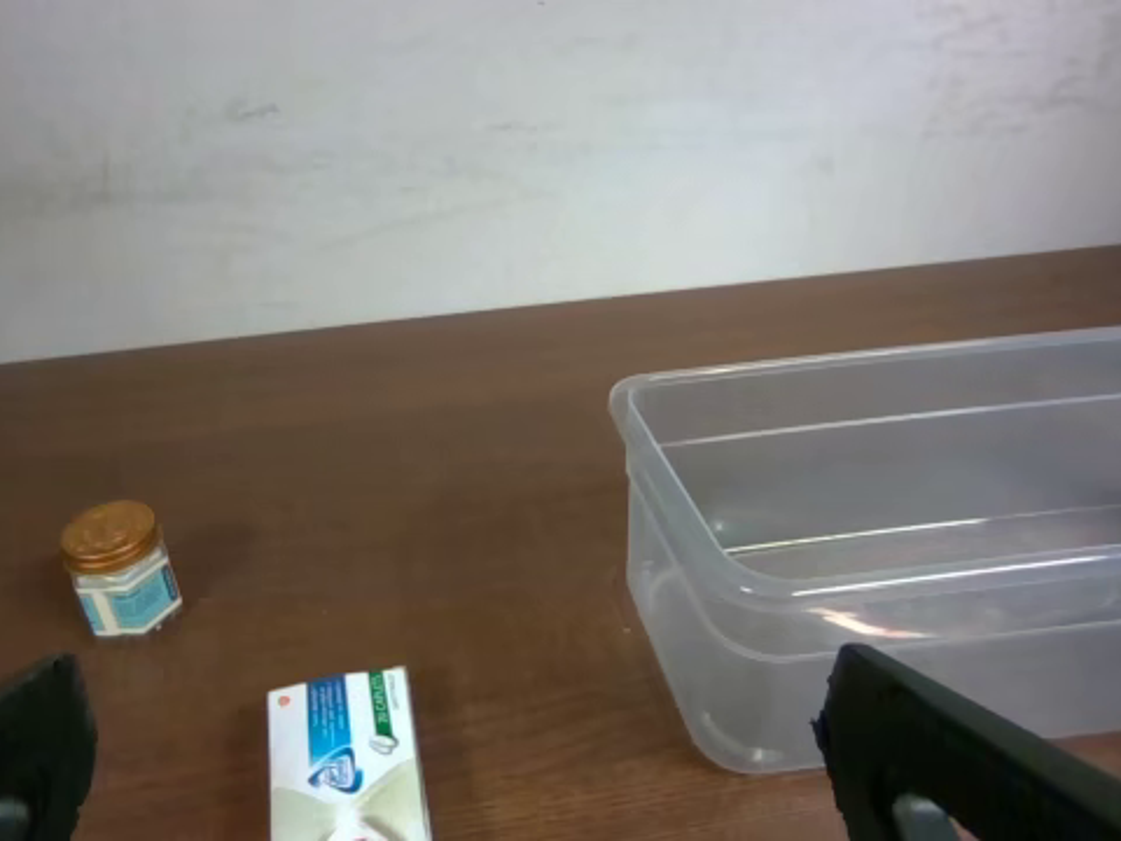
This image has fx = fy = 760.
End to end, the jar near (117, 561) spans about 6.0 cm.
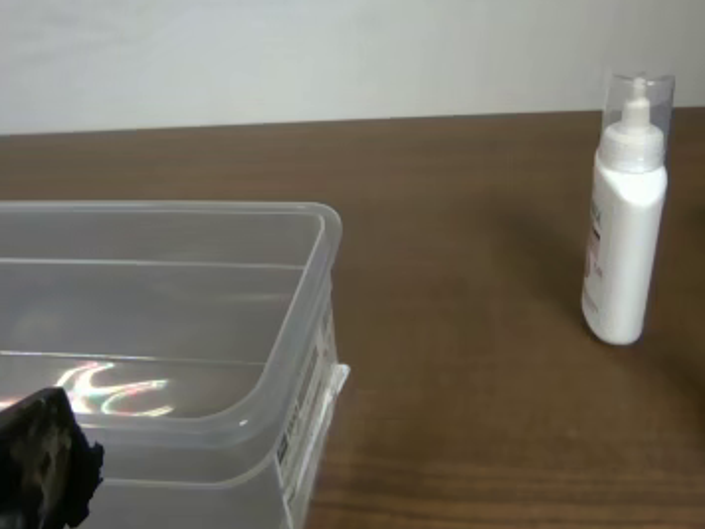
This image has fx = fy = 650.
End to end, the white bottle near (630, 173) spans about 13.7 cm.
